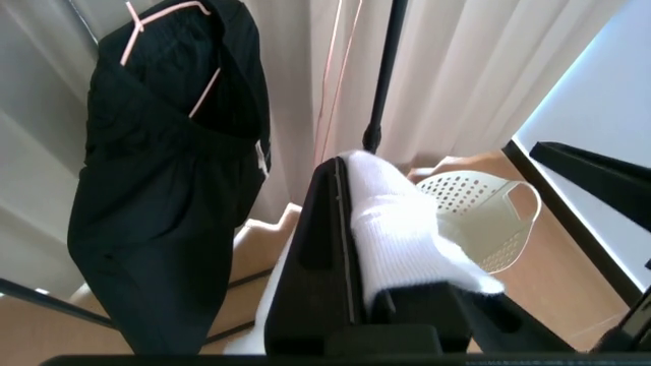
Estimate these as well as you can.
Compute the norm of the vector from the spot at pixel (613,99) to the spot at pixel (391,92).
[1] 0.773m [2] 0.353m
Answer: 1
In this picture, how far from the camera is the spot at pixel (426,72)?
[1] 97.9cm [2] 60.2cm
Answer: 1
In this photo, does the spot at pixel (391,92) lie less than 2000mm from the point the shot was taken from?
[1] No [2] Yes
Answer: 2
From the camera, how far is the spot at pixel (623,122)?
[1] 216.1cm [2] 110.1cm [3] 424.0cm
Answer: 2
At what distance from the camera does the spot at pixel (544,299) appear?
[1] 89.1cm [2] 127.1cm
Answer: 2
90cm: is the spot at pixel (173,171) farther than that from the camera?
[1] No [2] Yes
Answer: 1
